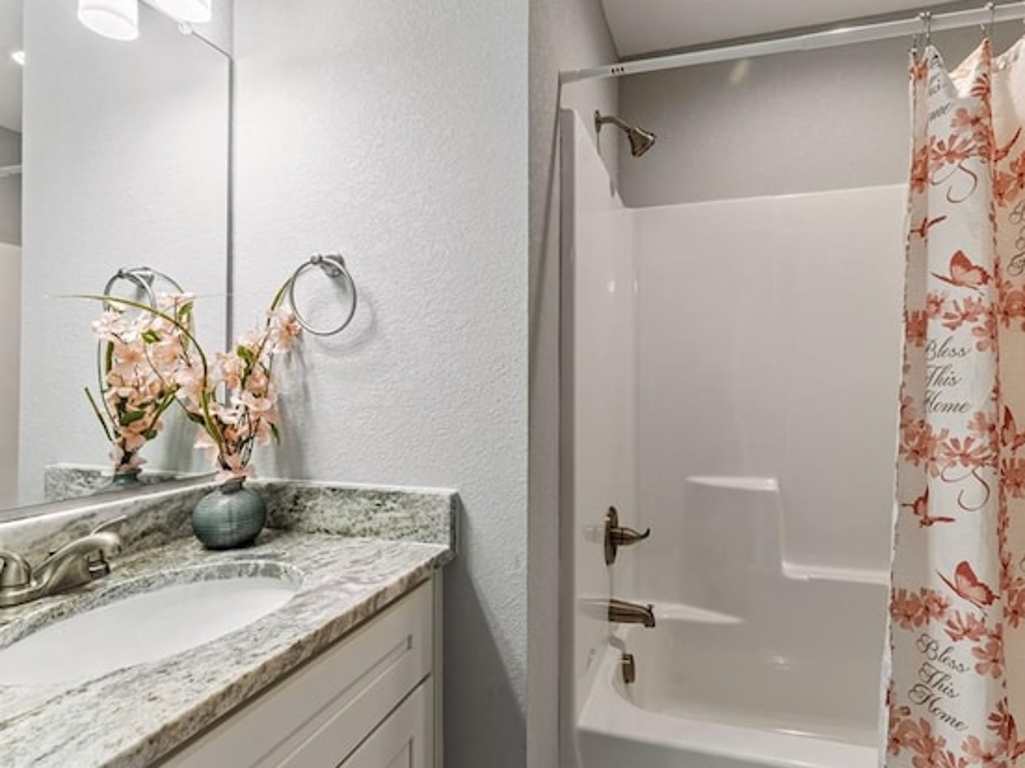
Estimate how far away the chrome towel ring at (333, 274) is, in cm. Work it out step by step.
Edges: (321, 253), (321, 337)
Actual size: about 16.9 cm
Size in pixels = 337 - 253 = 84 px
Focal length: about 580 px
Distance from the camera = focal length * actual size / size in pixels = 580 * 16.9 / 84 = 116.7 cm
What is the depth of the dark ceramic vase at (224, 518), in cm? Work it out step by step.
Edges: (192, 513), (267, 513)
Actual size: about 13.7 cm
Size in pixels = 267 - 192 = 75 px
Distance from the camera = focal length * actual size / size in pixels = 580 * 13.7 / 75 = 105.9 cm
